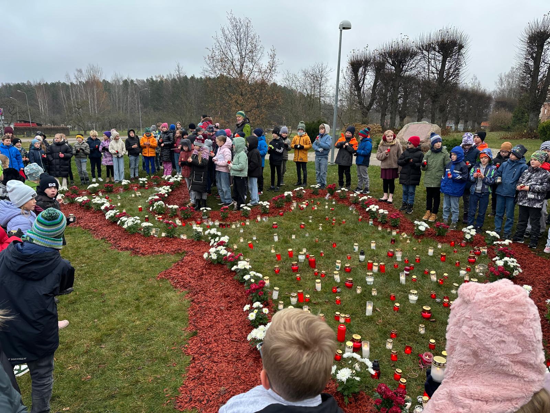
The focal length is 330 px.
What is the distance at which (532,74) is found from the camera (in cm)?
2672

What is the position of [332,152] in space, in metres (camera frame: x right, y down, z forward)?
(2.93, -2.71, 16.80)

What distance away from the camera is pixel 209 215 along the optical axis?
9516 millimetres

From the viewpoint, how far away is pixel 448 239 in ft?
24.7

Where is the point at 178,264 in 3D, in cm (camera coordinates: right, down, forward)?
(-199, 120, 687)

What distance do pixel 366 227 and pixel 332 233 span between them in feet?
3.09

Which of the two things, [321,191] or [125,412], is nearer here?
[125,412]

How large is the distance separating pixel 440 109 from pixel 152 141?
26.2 m

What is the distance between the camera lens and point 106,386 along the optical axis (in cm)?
379

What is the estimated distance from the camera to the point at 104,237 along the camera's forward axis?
27.9ft

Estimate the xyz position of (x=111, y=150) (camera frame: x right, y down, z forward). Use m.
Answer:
(-6.33, -2.18, 12.85)

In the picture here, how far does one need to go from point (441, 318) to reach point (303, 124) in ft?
27.8

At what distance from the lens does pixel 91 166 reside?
44.9 feet

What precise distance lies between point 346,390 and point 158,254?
208 inches

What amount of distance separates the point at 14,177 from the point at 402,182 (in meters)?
10.0

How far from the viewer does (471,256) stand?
6.38 metres

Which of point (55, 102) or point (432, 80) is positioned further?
point (55, 102)

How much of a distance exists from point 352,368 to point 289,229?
4837 millimetres

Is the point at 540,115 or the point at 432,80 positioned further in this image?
the point at 540,115

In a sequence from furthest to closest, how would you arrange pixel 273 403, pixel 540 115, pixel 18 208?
pixel 540 115
pixel 18 208
pixel 273 403

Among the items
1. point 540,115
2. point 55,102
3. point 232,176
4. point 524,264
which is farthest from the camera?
point 55,102

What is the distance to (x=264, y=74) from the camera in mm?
24297

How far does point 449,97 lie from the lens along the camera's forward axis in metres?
29.6
